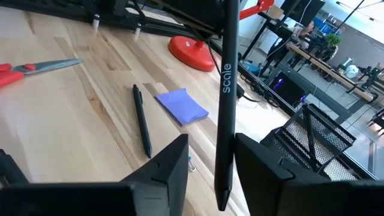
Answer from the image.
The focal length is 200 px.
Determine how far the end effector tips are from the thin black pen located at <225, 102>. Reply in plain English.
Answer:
Distance from the fingertips to the thin black pen located at <225, 102>: 2.3cm.
